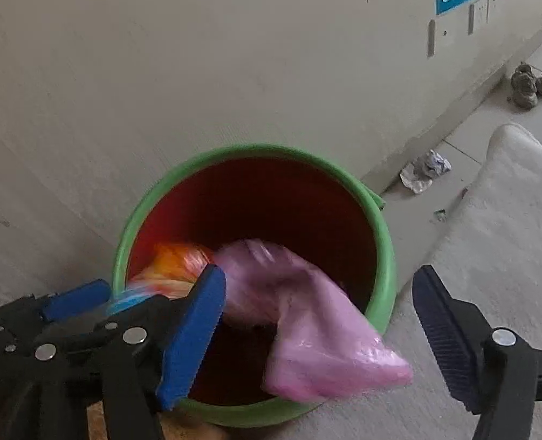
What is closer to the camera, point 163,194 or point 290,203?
point 163,194

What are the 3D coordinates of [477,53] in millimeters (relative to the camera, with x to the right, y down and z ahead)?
(540, -440, 678)

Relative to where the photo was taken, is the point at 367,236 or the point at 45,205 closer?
the point at 367,236

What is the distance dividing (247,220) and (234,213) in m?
0.02

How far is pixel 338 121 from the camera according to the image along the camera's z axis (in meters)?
0.56

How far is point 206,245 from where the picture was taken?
38.9 cm

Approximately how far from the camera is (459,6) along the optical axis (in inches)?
20.69

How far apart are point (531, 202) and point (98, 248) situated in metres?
0.53

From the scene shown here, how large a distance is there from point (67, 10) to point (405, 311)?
0.41 m

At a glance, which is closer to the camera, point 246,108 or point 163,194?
point 163,194

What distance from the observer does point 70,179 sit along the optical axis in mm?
357

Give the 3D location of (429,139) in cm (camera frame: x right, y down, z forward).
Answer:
(41.2, -20.6, 78.0)

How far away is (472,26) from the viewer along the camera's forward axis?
59.2 cm

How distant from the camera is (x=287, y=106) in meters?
0.48

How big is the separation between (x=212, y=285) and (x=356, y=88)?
1.696ft

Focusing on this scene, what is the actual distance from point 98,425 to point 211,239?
9.93 inches

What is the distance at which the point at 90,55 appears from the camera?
0.28 metres

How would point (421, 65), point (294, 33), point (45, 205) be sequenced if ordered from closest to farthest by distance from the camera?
1. point (45, 205)
2. point (294, 33)
3. point (421, 65)

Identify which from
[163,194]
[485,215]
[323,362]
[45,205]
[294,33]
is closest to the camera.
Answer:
[323,362]

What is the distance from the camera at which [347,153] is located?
0.63 metres

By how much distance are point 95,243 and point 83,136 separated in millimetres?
167

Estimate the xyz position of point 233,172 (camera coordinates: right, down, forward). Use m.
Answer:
(-0.038, -0.048, 0.336)

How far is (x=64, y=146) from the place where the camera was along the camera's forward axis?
32.7 centimetres
